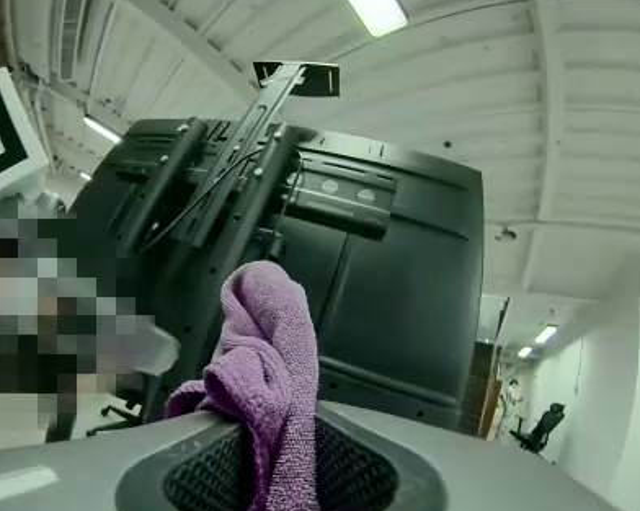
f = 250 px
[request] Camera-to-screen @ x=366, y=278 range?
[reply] 0.458m
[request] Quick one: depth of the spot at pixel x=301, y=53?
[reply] 1.486m
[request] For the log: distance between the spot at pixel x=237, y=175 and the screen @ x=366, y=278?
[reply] 0.310m
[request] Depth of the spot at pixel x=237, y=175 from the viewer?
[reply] 0.442m
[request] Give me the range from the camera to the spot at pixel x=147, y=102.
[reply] 2.119m
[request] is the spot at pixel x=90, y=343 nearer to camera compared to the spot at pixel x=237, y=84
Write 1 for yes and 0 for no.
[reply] 1
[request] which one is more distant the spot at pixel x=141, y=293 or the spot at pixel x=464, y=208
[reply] the spot at pixel x=464, y=208
